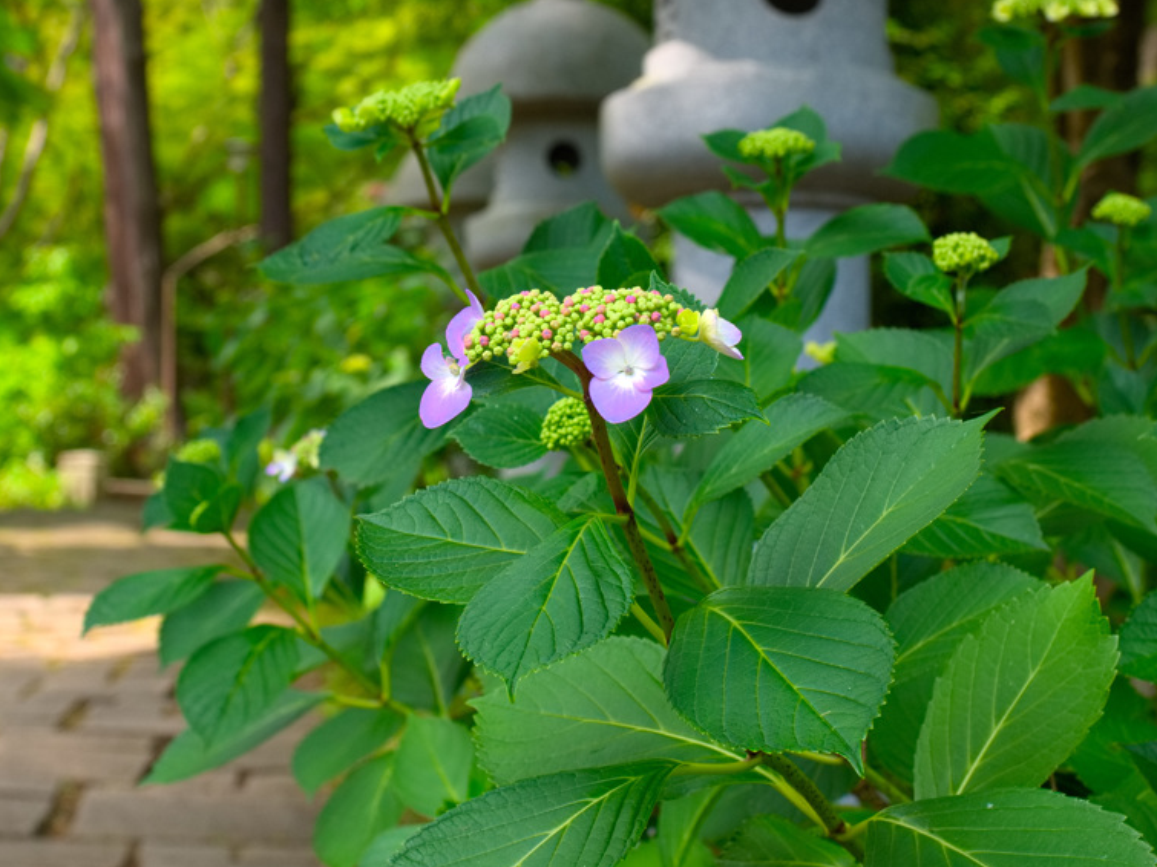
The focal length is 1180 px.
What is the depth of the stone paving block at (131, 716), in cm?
337.5
